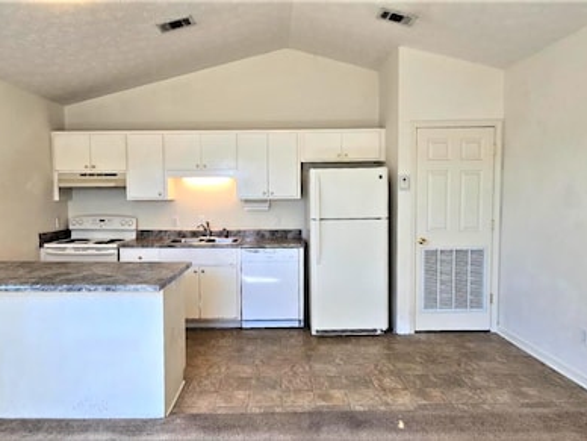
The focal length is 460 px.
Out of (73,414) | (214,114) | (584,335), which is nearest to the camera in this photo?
(73,414)

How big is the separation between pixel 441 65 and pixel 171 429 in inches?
143

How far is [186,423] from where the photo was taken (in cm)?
261

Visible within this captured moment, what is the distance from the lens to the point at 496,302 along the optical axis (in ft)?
14.2

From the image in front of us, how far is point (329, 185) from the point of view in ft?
13.7

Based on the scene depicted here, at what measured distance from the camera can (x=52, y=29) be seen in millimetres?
3014

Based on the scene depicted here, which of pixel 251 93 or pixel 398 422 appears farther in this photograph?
pixel 251 93

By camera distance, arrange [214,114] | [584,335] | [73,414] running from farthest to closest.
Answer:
1. [214,114]
2. [584,335]
3. [73,414]

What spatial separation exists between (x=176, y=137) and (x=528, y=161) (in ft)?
10.5

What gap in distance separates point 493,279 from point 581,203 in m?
1.34

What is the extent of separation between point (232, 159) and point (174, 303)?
206 centimetres

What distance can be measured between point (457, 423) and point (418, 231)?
1.95m

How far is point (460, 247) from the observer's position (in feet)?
14.1

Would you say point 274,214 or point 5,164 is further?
point 274,214

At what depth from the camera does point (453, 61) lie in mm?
4154

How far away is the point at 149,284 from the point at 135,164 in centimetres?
242

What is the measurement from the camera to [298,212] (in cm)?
500

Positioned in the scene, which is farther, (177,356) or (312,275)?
(312,275)

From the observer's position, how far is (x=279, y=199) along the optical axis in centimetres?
476

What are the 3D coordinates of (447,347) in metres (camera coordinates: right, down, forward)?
(1.30, 1.08, 3.92)

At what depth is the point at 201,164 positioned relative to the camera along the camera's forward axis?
458 cm

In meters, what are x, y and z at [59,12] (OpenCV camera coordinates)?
(-1.48, -1.31, 2.83)

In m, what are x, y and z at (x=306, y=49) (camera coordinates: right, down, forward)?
(0.13, -1.80, 4.81)
